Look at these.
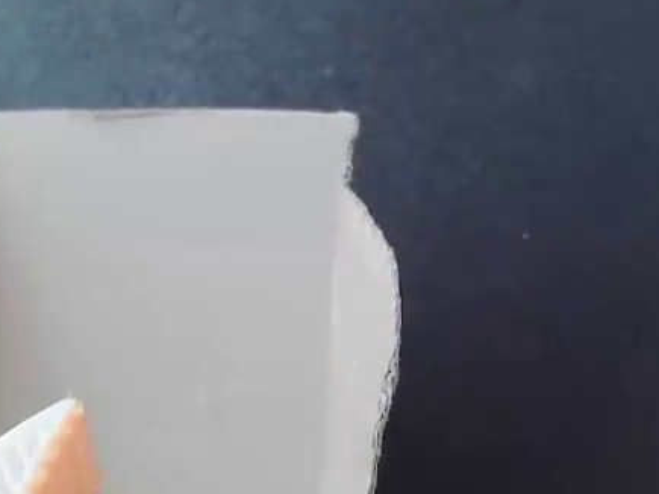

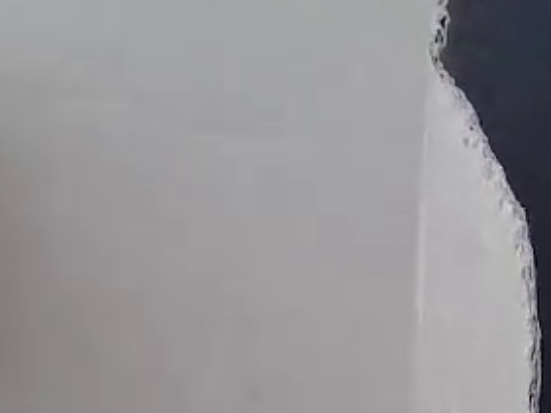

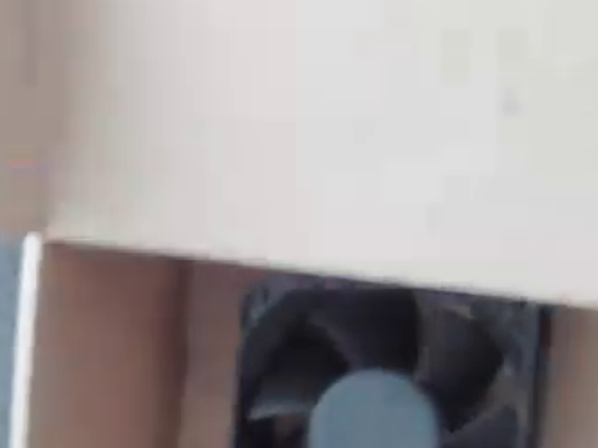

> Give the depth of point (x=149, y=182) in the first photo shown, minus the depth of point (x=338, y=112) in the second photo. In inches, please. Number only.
2.5
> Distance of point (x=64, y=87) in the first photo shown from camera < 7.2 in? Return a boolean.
false
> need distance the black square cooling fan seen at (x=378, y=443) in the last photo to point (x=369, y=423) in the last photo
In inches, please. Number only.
0.3
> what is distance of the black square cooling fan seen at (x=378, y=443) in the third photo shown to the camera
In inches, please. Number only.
12.0
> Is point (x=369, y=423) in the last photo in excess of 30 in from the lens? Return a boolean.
false
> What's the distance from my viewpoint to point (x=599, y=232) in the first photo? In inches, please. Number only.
12.5
